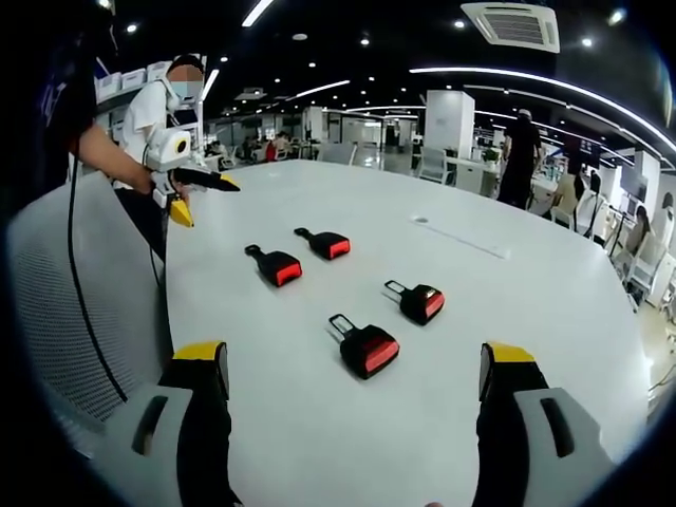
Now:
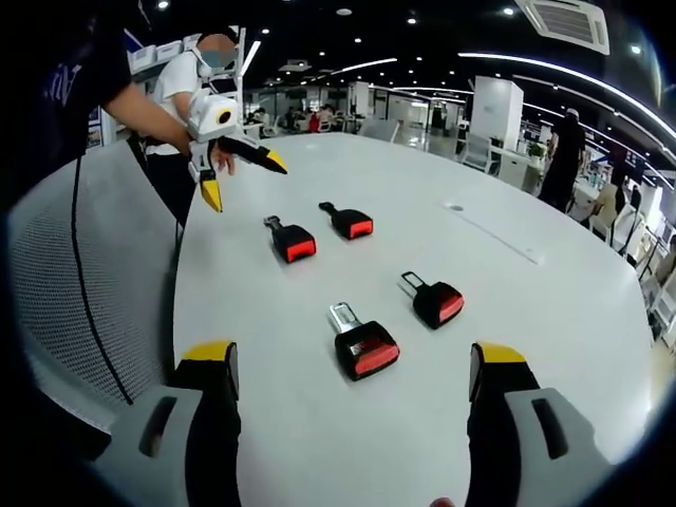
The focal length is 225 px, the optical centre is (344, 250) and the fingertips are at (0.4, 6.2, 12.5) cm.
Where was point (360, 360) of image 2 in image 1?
[368, 359]
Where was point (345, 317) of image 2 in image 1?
[344, 326]
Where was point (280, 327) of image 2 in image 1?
[284, 344]
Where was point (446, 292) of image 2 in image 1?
[427, 292]
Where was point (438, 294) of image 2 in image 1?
[421, 295]
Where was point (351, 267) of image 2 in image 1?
[336, 283]
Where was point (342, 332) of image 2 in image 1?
[344, 339]
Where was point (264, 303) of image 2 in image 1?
[263, 324]
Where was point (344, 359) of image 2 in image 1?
[352, 362]
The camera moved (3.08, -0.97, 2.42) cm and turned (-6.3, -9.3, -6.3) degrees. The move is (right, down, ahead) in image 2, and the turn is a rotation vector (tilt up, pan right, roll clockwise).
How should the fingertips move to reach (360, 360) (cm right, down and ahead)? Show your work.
Match in image 1: (368, 359)
Lens distortion: small
Corrected for the turn = (368, 359) rotated by (6.3, 9.3, 6.3) degrees = (393, 336)
Disparity in x = 393 - 360 = 33 px
Pixels from centre = 393 - 344 = 49 px
Depth = (focal length * move right - pixels from centre * move ahead) / disparity = (225 * 3.08 - 49 * 2.42) / 33 = (693 - 118.58) / 33 = 574.42 / 33 = 17.4 cm
Right of the camera: about 1.3 cm
Down from the camera: about 9.4 cm
From the fingertips = (right, down, depth) - fingertips = (1.3, 9.4, 17.4) - (0.4, 6.2, 12.5) = (0.9, 3.2, 4.9) cm
Would the fingertips close on that exact spot? no
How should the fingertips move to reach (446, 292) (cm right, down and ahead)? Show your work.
Match in image 1: (427, 292)
Lens distortion: too large to triangulate
Depth by eye: about 23.7 cm
Right of the camera: about 11.7 cm
Down from the camera: about 4.8 cm
From the fingertips = (right, down, depth) - fingertips = (11.7, 4.8, 23.7) - (0.4, 6.2, 12.5) = (11.3, -1.4, 11.2) cm
Would the fingertips close on that exact spot? no
